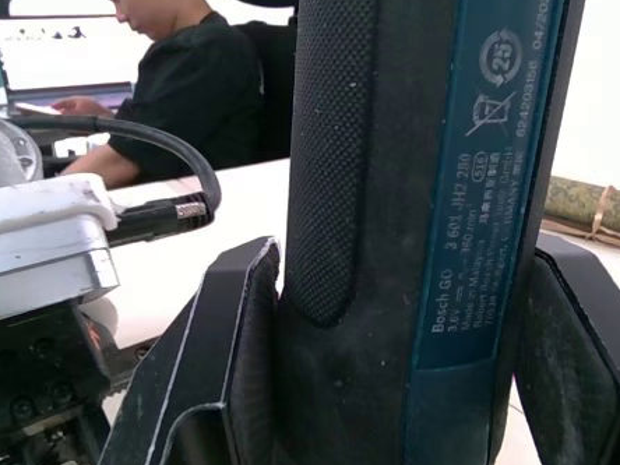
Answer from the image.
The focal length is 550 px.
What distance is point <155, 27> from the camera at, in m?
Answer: 1.061
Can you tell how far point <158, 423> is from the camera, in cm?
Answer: 5.8
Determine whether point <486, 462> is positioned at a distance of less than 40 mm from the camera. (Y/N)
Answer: N
